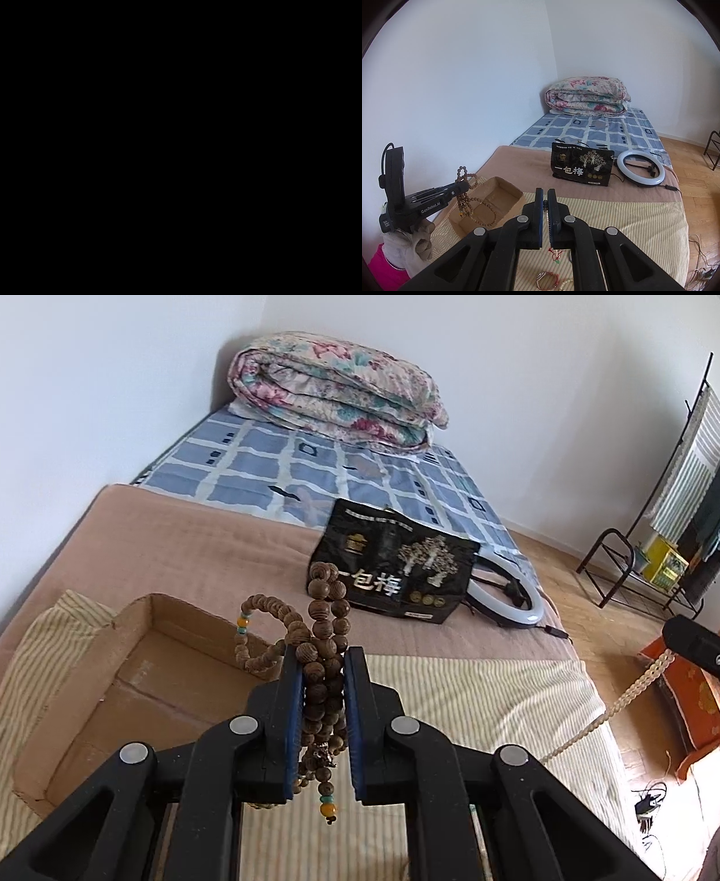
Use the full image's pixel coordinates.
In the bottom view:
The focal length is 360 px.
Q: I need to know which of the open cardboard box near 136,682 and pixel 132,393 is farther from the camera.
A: Pixel 132,393 is further away.
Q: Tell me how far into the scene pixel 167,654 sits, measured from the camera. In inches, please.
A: Around 13.6 in.
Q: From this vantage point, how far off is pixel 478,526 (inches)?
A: Estimated at 39.4 in.
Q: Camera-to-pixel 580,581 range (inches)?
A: 72.1 in or so.
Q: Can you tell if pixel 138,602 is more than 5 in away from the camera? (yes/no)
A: Yes
